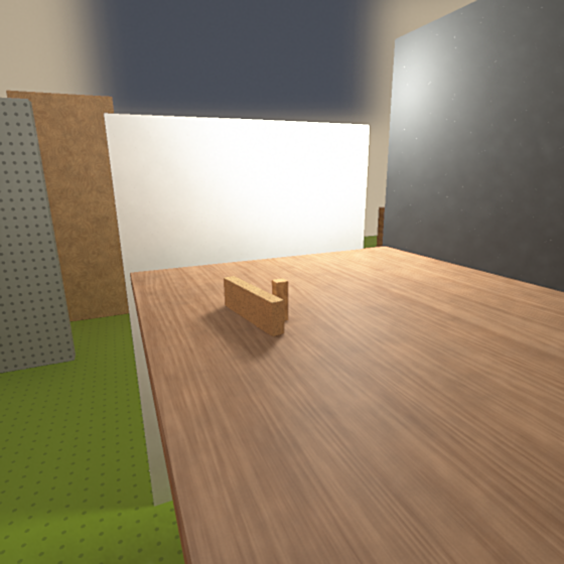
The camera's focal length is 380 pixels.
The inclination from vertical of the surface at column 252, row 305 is 0 deg.
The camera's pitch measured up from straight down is 74 deg.
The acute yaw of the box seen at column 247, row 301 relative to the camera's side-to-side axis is 57 deg.
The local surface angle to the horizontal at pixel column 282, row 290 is 90 deg.
